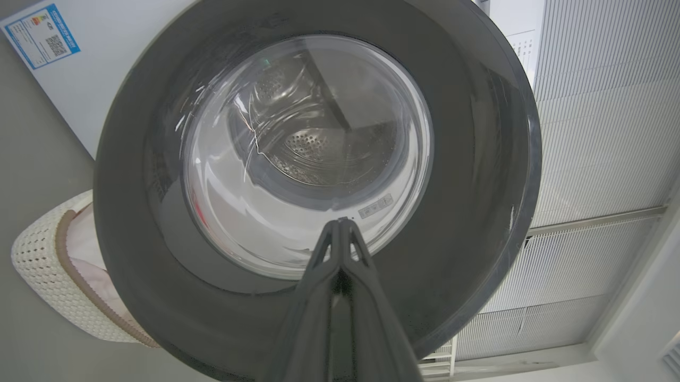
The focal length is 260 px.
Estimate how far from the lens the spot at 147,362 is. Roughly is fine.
Looks like 56 cm.

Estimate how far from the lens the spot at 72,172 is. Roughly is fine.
Looks like 44 cm.

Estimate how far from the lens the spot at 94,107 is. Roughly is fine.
Looks like 45 cm.

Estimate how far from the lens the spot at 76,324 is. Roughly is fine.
Looks like 40 cm.

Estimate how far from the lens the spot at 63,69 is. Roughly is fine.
Looks like 42 cm.

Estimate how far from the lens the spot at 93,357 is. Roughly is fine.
Looks like 44 cm.

